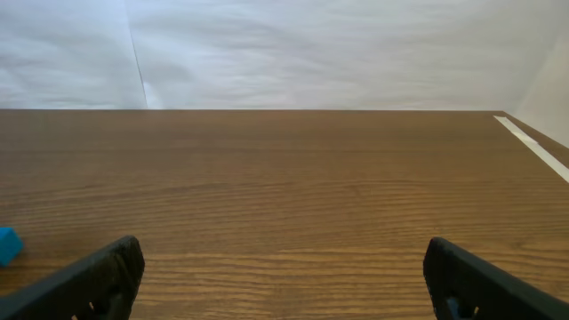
Operator: Work out how far left or right the blue cube near (16, 244) is from the claw. Use cm.
Robot: Left: 28.0 cm.
Operator: Robot self-check: advance 6.2 cm in gripper direction; still short of the blue cube near (16, 244)? (yes/no)
Robot: Yes.
